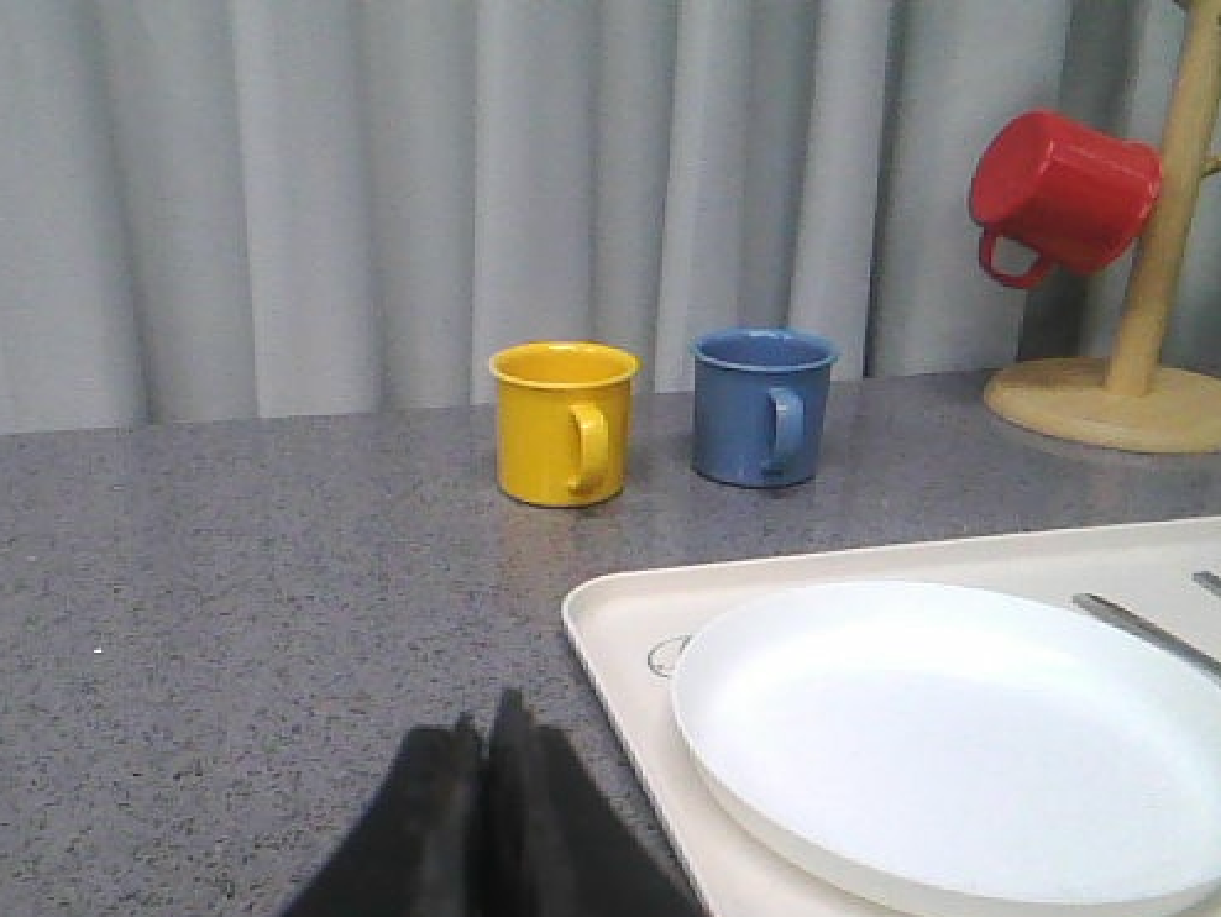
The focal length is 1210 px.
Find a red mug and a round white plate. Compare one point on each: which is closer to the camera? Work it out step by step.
Red mug: pixel (1064, 186), depth ≈ 65.6 cm
Round white plate: pixel (987, 760), depth ≈ 41.5 cm
Depths: 41.5 < 65.6
Closer to the camera: round white plate
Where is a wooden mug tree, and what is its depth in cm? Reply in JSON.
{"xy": [1123, 401], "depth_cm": 73.6}
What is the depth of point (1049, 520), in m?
0.608
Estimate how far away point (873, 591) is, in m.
0.493
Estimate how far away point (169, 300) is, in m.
0.753
